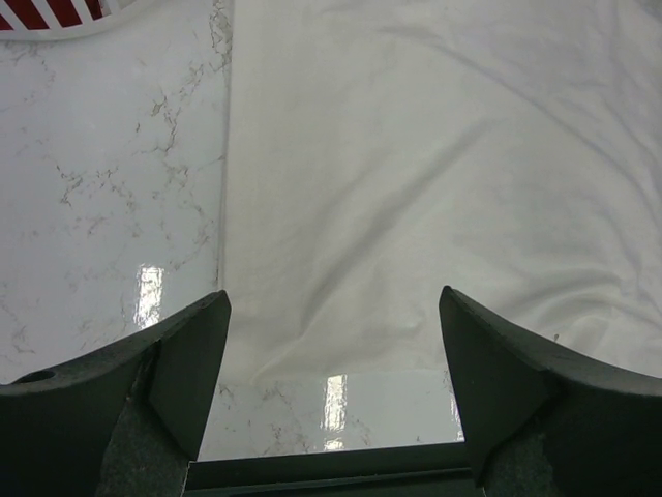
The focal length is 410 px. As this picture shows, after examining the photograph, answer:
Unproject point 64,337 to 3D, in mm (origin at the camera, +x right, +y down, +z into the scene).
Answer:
(-199, 63, 293)

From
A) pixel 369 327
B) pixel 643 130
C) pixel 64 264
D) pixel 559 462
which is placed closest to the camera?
pixel 559 462

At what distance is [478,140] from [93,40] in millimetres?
352

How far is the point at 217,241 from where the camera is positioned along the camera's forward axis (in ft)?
1.081

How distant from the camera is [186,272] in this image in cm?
32.1

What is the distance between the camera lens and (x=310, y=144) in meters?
0.359

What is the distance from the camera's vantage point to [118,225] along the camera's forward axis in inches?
12.17

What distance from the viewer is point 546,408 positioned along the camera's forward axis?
74 mm

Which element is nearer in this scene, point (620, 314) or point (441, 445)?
point (441, 445)

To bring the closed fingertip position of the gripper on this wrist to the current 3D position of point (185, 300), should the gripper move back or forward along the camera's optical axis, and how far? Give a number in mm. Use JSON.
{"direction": "forward", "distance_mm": 170}

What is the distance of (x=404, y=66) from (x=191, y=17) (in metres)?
0.197

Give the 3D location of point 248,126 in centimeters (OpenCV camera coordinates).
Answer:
(-7.5, -10.5, 34.4)

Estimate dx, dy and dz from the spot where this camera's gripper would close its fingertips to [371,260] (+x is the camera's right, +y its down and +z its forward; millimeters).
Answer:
(33, -9, 218)

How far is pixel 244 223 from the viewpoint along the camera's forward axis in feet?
1.106

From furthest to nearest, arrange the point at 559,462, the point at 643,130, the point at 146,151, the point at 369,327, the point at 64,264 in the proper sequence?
1. the point at 643,130
2. the point at 369,327
3. the point at 146,151
4. the point at 64,264
5. the point at 559,462

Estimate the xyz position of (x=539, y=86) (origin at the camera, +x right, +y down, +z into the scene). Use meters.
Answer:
(0.222, -0.179, 0.439)

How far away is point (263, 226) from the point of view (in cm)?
34.1

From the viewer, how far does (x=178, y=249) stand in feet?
1.052

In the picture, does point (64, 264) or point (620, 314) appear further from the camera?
point (620, 314)

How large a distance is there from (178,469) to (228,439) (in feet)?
0.797

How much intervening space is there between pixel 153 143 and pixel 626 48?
0.544m

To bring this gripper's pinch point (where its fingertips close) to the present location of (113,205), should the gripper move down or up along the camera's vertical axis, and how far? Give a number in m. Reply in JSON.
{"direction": "up", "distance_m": 0.053}

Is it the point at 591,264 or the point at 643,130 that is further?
the point at 643,130

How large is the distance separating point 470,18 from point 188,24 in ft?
0.923

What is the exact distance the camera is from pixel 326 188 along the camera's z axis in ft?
1.181

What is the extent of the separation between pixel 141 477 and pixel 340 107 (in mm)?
340

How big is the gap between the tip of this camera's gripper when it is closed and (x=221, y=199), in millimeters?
215
